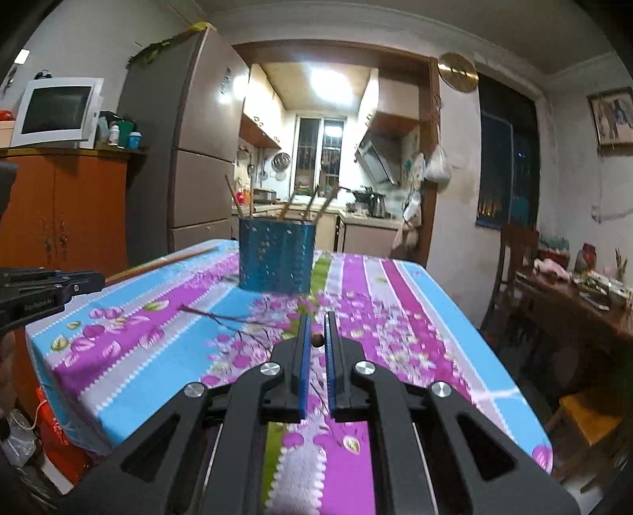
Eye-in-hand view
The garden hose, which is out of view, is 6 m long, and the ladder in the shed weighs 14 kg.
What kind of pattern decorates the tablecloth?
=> The tablecloth has a floral pattern over colourful stripes.
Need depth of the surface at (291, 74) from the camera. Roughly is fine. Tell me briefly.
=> 216 cm, roughly.
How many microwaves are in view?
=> One
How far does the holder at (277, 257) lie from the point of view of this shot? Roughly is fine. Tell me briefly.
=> 45 cm from the camera.
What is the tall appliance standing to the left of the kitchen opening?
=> It is a refrigerator.
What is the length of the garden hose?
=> The garden hose is 6 m long.
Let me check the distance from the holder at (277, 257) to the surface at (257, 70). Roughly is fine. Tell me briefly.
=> About 246 cm.
